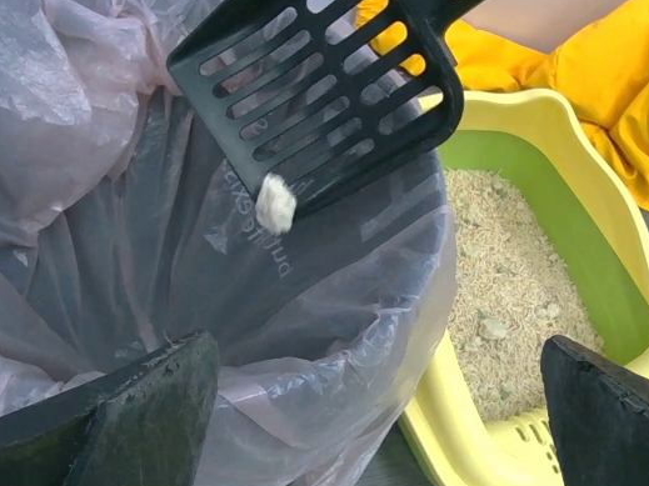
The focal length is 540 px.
Is the yellow litter box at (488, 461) within a radius of 550 millimetres around the gripper fingertips?
yes

Is the black slotted scoop within a radius of 60 millimetres around the gripper fingertips?
no

Is the translucent bag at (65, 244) within a radius of 410 millimetres around the gripper fingertips?
yes

